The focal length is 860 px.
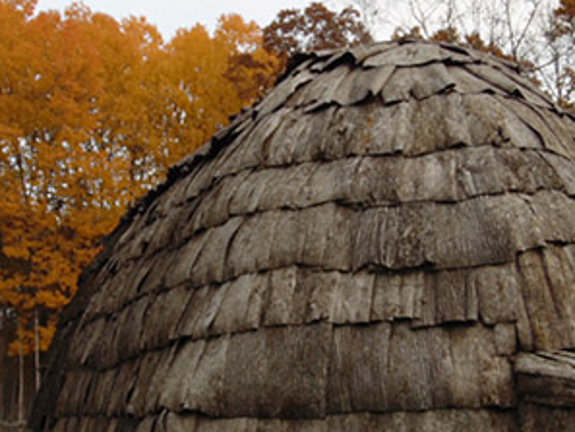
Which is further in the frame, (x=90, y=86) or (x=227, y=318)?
(x=90, y=86)

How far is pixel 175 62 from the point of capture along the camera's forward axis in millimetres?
27948

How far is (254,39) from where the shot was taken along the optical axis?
94.0 ft

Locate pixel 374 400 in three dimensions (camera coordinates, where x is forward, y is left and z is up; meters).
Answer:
(8.47, -0.85, -1.81)

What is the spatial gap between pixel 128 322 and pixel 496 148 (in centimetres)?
541

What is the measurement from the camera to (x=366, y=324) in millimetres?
8835

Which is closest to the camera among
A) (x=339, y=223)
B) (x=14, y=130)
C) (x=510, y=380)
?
(x=510, y=380)

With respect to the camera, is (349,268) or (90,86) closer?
(349,268)

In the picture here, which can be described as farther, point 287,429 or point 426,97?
point 426,97

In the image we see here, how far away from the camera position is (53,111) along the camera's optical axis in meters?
24.8

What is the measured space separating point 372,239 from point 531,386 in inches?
91.3

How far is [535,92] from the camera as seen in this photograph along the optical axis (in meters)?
11.9

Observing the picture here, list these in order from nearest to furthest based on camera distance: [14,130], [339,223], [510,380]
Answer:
[510,380]
[339,223]
[14,130]

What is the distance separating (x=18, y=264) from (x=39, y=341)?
110 inches

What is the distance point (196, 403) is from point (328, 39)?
68.3 ft

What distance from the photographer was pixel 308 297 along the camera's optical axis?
9213 mm

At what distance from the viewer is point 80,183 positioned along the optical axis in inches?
972

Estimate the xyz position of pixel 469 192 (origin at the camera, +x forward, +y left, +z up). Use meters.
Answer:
(9.44, -1.96, 0.25)

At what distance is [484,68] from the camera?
11.6 metres

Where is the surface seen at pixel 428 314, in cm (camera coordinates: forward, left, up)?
(872, -141, -99)

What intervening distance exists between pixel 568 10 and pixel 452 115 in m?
23.1

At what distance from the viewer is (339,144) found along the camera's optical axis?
1044 centimetres

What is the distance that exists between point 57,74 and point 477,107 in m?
17.5
